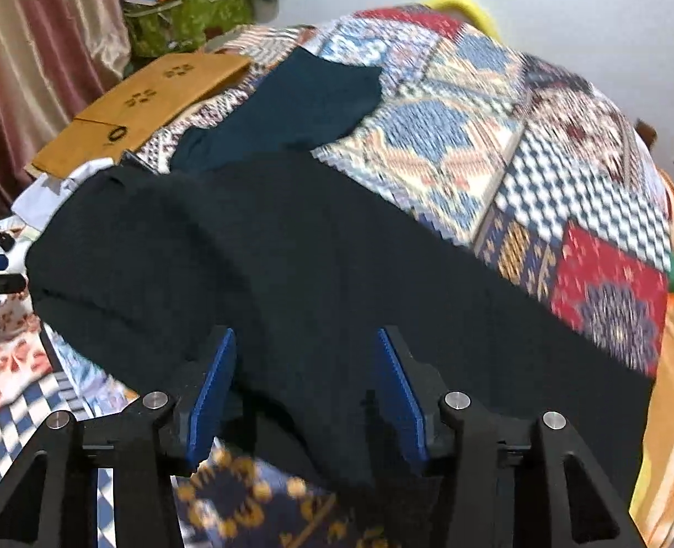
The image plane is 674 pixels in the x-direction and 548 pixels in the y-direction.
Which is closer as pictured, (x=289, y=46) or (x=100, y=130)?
(x=100, y=130)

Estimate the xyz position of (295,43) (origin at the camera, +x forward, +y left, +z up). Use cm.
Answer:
(81.6, 10.4, 66.1)

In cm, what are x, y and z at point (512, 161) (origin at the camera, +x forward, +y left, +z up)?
(32.9, -19.8, 12.0)

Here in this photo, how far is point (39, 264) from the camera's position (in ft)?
0.762

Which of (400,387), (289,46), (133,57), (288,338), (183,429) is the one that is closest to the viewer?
(183,429)

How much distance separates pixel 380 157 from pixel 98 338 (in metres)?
0.277

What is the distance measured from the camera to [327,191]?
25.3 cm

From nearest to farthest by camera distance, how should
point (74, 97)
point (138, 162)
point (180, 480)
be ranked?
point (180, 480), point (138, 162), point (74, 97)

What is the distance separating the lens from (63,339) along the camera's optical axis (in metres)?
0.172

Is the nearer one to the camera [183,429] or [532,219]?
[183,429]

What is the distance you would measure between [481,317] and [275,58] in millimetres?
876

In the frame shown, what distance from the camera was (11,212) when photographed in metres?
0.583

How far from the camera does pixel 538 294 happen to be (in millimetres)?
265

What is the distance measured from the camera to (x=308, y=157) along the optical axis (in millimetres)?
281

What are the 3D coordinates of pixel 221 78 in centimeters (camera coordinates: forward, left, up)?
(62.9, 24.6, 42.8)

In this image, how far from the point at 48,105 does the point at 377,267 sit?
1.659 meters

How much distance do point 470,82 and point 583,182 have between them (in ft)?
0.922

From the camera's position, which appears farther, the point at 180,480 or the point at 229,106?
the point at 229,106

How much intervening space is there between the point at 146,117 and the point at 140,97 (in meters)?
0.125

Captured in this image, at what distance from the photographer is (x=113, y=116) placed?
56.2 cm

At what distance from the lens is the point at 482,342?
0.204 m

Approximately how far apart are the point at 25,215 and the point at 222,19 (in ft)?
4.042

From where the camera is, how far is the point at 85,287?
0.197 m
